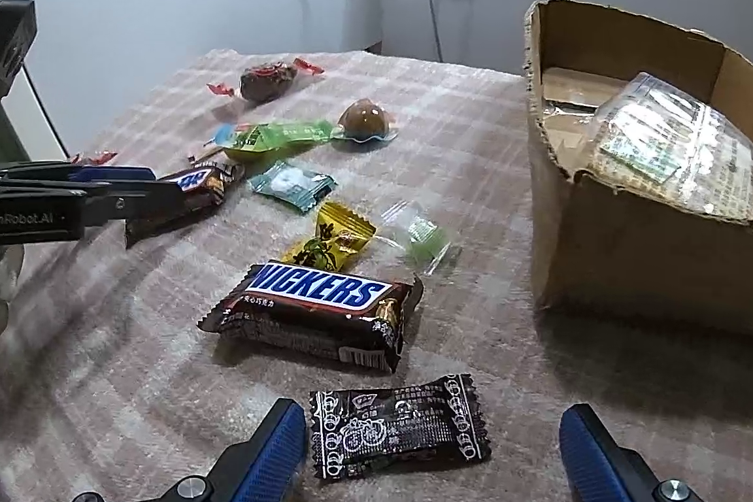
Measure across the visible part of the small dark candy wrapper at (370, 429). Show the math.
Physical span: about 5.1 cm
Opposite edges: (311, 437), (482, 417)
Apparent span = sqrt((482 - 311)^2 + (437 - 417)^2) = 172 px
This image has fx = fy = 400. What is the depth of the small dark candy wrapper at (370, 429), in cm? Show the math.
Depth = focal length * physical span / apparent span = 400 * 5.1 / 172 = 11.9 cm
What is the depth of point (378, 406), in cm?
11.5
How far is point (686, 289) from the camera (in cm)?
10.5
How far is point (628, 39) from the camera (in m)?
0.236
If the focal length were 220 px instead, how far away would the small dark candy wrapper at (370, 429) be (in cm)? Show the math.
Depth = focal length * physical span / apparent span = 220 * 5.1 / 172 = 6.5 cm
